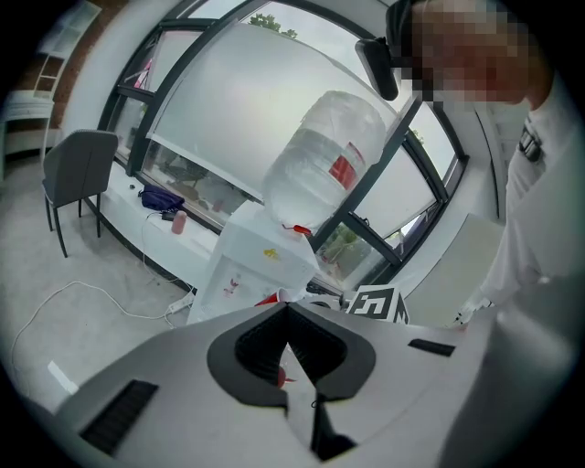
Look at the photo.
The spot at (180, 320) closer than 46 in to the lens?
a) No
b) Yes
b)
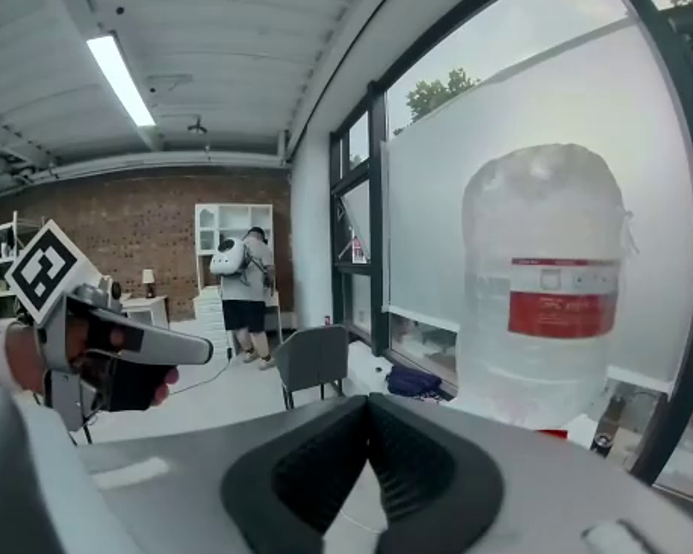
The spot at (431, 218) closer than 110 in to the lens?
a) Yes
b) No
a)
